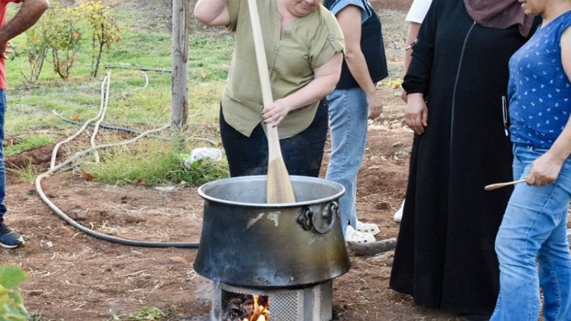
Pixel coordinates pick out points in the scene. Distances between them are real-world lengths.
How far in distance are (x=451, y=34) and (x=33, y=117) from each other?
6.88m

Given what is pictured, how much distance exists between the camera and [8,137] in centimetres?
901

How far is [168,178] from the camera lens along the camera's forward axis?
24.3ft

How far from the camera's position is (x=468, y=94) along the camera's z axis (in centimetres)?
421

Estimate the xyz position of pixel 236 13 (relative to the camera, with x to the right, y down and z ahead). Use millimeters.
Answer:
(-253, -759, 4450)

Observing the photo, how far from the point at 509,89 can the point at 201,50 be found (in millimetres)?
13176

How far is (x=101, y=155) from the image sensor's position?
26.4 feet

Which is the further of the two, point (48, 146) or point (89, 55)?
point (89, 55)

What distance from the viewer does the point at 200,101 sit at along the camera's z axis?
11101 mm

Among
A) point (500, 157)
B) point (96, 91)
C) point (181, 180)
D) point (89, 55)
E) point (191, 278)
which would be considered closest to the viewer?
point (500, 157)

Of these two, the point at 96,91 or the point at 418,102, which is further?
the point at 96,91

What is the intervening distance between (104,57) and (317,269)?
12.6 m

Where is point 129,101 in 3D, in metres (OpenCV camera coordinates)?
(-2.02, -0.77, 11.21)

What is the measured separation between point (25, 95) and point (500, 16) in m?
9.07

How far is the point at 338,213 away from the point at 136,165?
374 cm

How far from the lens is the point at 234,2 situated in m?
4.42

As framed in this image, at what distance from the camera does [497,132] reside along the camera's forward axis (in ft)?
13.9

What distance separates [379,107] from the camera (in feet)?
17.3

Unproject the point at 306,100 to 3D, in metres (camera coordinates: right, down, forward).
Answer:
(0.10, -0.30, 4.35)

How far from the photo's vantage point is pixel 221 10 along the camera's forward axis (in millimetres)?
4393

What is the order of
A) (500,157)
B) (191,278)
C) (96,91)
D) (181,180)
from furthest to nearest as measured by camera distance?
(96,91) → (181,180) → (191,278) → (500,157)

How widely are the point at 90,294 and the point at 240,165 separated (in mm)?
1132

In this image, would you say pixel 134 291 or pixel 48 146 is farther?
pixel 48 146
